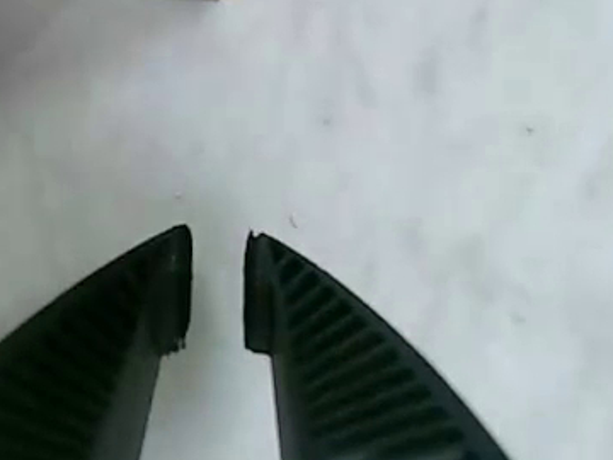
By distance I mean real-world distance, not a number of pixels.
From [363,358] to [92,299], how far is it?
43 mm

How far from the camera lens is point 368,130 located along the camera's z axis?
168 millimetres

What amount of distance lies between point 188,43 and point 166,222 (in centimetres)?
4.0

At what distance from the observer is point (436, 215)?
0.552 ft

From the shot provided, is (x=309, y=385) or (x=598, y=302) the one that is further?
(x=598, y=302)

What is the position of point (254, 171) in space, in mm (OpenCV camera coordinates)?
(-11, -13, 165)

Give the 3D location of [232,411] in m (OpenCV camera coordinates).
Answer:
(-0.016, 0.038, 0.162)

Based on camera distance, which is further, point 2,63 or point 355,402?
point 2,63

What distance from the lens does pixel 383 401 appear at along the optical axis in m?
0.100

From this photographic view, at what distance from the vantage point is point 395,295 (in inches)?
6.57

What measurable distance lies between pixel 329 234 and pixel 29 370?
7.9 cm

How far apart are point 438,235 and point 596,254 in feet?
0.111

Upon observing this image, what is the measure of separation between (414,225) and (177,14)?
6.9 centimetres

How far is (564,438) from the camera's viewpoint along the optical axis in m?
0.169

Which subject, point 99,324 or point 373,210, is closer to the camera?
point 99,324

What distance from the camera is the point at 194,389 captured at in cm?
16.2

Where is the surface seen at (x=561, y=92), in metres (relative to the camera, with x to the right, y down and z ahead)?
(0.056, -0.030, 0.172)

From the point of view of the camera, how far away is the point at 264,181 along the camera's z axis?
0.541 ft

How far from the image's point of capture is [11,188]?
0.159 metres

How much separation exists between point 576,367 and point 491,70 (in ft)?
0.215

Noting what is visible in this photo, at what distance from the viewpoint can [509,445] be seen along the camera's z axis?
16.7 cm
